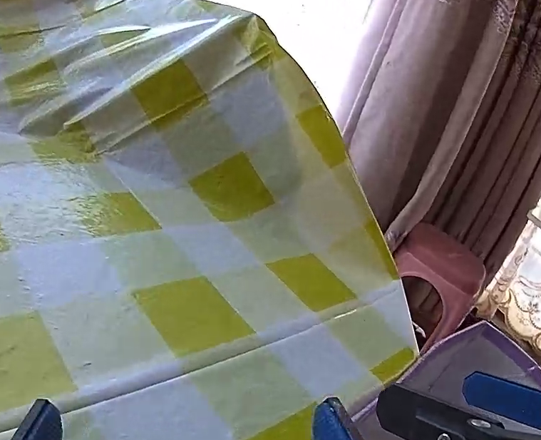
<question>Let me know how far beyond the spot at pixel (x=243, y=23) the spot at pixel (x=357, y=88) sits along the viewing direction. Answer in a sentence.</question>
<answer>My estimate is 691 millimeters.</answer>
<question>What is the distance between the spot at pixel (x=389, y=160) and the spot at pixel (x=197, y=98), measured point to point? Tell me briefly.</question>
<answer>About 802 millimeters.</answer>
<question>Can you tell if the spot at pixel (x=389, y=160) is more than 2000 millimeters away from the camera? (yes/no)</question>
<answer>no</answer>
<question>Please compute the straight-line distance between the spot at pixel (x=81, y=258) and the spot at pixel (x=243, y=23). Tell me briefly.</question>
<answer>Best guess: 285 millimeters.</answer>
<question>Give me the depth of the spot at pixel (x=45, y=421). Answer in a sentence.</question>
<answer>I'd say 91 millimeters.</answer>
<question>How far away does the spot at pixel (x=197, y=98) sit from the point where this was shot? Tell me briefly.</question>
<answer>About 402 millimeters.</answer>
